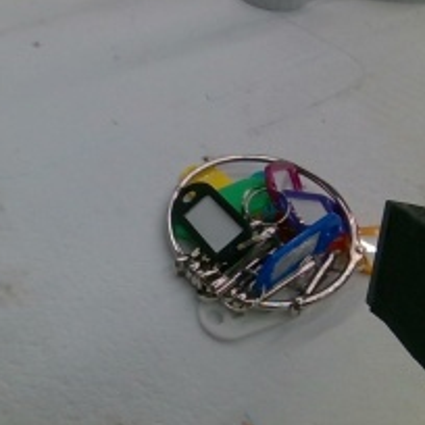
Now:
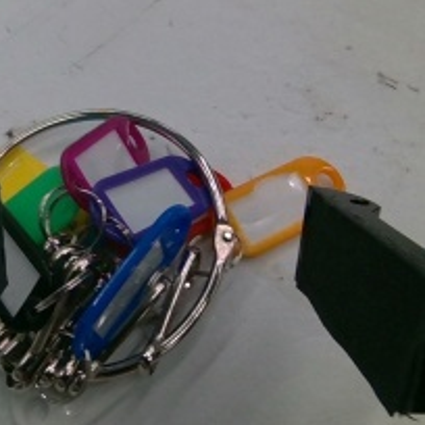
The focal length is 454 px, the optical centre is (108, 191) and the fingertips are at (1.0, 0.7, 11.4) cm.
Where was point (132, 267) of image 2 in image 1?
[302, 241]
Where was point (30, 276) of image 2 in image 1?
[234, 229]
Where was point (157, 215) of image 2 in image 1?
[319, 217]
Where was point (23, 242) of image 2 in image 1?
[230, 211]
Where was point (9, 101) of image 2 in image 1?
[205, 139]
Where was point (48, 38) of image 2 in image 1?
[236, 108]
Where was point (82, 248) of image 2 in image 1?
[270, 223]
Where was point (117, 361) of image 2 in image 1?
[275, 301]
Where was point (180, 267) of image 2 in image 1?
[324, 259]
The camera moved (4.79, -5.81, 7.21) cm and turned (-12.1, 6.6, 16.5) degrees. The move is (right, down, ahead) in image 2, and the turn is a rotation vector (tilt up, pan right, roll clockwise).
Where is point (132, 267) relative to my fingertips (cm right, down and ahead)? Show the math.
In image 1: (302, 241)
Lens distortion: small
Corrected for the turn = (302, 241) rotated by (12.1, -6.6, -16.5) degrees = (237, 98)
Shift in y = 98 - 267 = -169 px
Pixels from centre = 98 - 191 = -93 px
Depth = (focal length · move down - pixels from centre · move ahead) / shift = (454 · (-5.81) - (-93) · 7.21) / (-169) = (-2637.74 - (-670.53)) / (-169) = -1967.21 / (-169) = 11.6 cm
Right of the camera = (x - centre x) · depth / focal length = (132 - 108) · 11.6 / 454 = 0.6 cm
Down from the camera = (y - centre y) · depth / focal length = (267 - 191) · 11.6 / 454 = 1.9 cm
From the fingertips = (right, down, depth) - fingertips = (0.6, 1.9, 11.6) - (1.0, 0.7, 11.4) = (-0.4, 1.2, 0.2) cm
Between the fingers? maybe
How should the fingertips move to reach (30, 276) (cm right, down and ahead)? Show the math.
In image 1: (234, 229)
Lens distortion: small
Corrected for the turn = (234, 229) rotated by (12.1, -6.6, -16.5) degrees = (173, 105)
Shift in y = 105 - 276 = -171 px
Pixels from centre = 105 - 191 = -86 px
Depth = (focal length · move down - pixels from centre · move ahead) / shift = (454 · (-5.81) - (-86) · 7.21) / (-171) = (-2637.74 - (-620.06)) / (-171) = -2017.68 / (-171) = 11.8 cm
Right of the camera = (x - centre x) · depth / focal length = (30 - 108) · 11.8 / 454 = -2.0 cm
Down from the camera = (y - centre y) · depth / focal length = (276 - 191) · 11.8 / 454 = 2.2 cm
From the fingertips = (right, down, depth) - fingertips = (-2.0, 2.2, 11.8) - (1.0, 0.7, 11.4) = (-3.0, 1.5, 0.4) cm
Between the fingers? maybe
